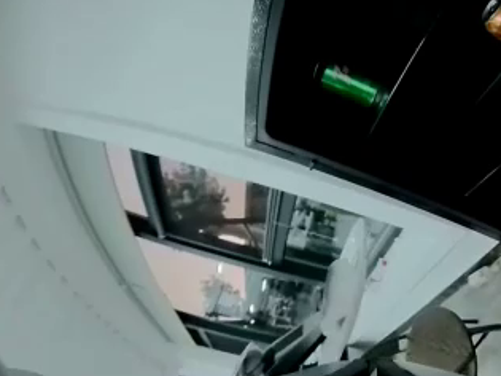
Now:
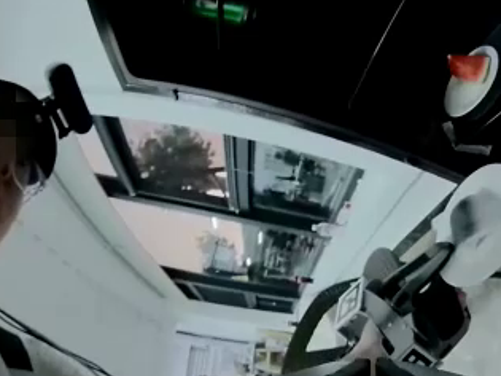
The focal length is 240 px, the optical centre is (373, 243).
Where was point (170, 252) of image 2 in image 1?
[186, 296]
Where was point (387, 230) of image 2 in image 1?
[426, 285]
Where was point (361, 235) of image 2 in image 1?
[399, 290]
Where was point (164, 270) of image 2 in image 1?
[177, 313]
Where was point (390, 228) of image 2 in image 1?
[429, 284]
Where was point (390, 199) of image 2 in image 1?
[434, 257]
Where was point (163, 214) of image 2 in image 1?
[187, 258]
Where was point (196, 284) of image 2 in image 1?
[206, 330]
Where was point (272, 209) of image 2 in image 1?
[303, 262]
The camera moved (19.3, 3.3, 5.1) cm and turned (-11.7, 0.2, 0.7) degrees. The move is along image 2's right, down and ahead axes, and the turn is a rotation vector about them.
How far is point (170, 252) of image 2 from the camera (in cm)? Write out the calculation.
Same point in image 1: (186, 296)
Lens distortion: too large to triangulate
Depth by eye ≈ 195.4 cm
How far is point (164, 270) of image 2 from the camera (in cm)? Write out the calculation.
Same point in image 1: (177, 313)
Lens distortion: too large to triangulate
Depth by eye ≈ 221.3 cm
